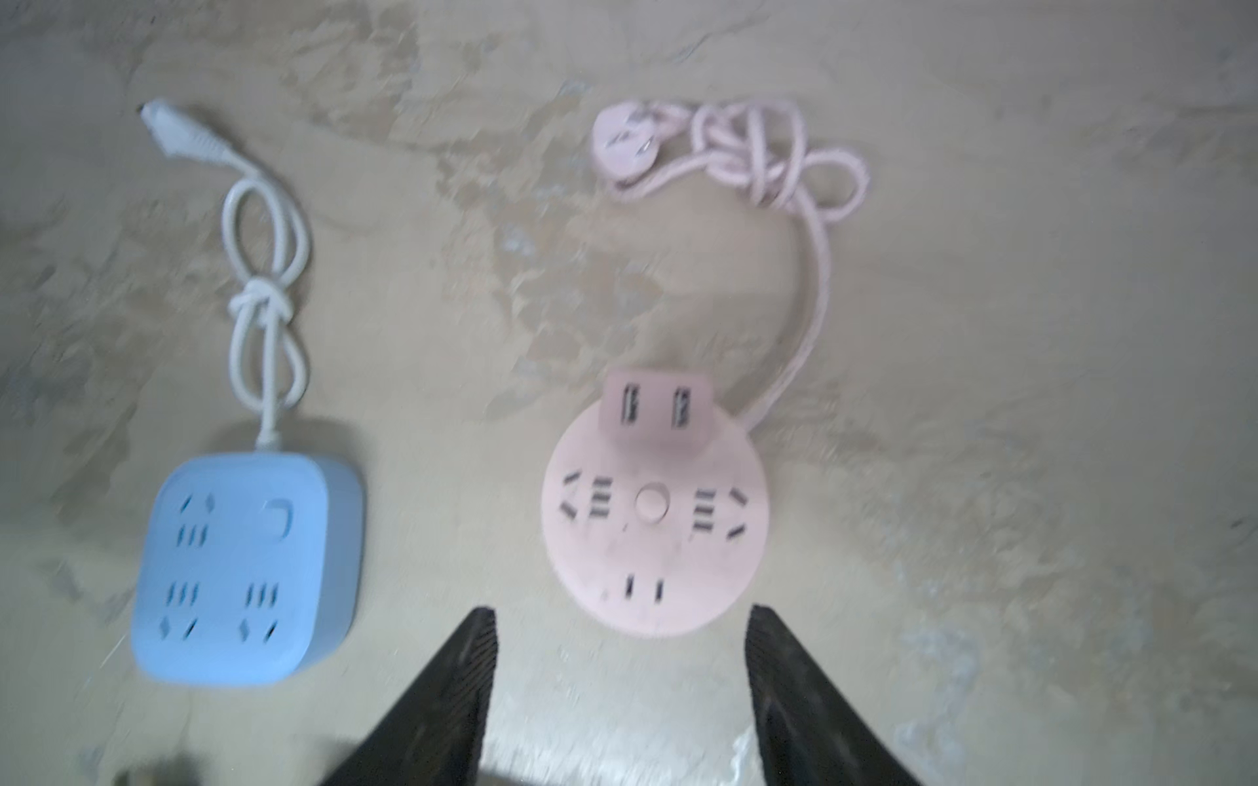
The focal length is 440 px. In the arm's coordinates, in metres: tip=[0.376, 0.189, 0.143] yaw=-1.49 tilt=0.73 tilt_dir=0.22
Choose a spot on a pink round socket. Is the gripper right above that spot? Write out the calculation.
Pink round socket: pixel (657, 577)
Spot straight below the gripper: (646, 575)
Gap right in the image ≈ 0.004 m
Gap up in the image ≈ 0.000 m
Image right, in the arm's axes = (cos(yaw), sin(yaw)) = (cos(-1.49), sin(-1.49)) = (0.081, -0.997)
Image up, in the arm's axes = (-sin(yaw), cos(yaw)) = (0.997, 0.081)
Move = gap right × image right + gap up × image up = 0.004 × (0.081, -0.997) + 0.000 × (0.997, 0.081) = (0.000, -0.004) m
Target = tip + move = (0.376, 0.189) + (0.000, -0.004) = (0.376, 0.185) m
Length of the move = √(0.000² + (-0.004)²) = 0.004 m
Lined up (within 0.02 m)? 0.004 < 0.02, so yes
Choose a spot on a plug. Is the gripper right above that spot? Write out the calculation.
Plug: pixel (626, 132)
Spot straight below the gripper: (646, 575)
Gap right in the image ≈ -0.006 m
Gap up in the image ≈ 0.201 m
Image right, in the arm's axes = (cos(yaw), sin(yaw)) = (cos(-1.49), sin(-1.49)) = (0.081, -0.997)
Image up, in the arm's axes = (-sin(yaw), cos(yaw)) = (0.997, 0.081)
Move = gap right × image right + gap up × image up = -0.006 × (0.081, -0.997) + 0.201 × (0.997, 0.081) = (0.200, 0.022) m
Target = tip + move = (0.376, 0.189) + (0.200, 0.022) = (0.576, 0.211) m
Length of the move = √(0.200² + 0.022²) = 0.201 m
Lined up (within 0.02 m)? 0.201 ≥ 0.02, so no
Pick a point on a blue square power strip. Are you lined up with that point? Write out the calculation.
Blue square power strip: pixel (246, 587)
Spot straight below the gripper: (646, 575)
Gap right in the image ≈ -0.187 m
Gap up in the image ≈ -0.007 m
Image right, in the arm's axes = (cos(yaw), sin(yaw)) = (cos(-1.49), sin(-1.49)) = (0.081, -0.997)
Image up, in the arm's axes = (-sin(yaw), cos(yaw)) = (0.997, 0.081)
Move = gap right × image right + gap up × image up = -0.187 × (0.081, -0.997) + (-0.007) × (0.997, 0.081) = (-0.022, 0.186) m
Target = tip + move = (0.376, 0.189) + (-0.022, 0.186) = (0.354, 0.375) m
Length of the move = √((-0.022)² + 0.186²) = 0.187 m
Lined up (within 0.02 m)? 0.187 ≥ 0.02, so no
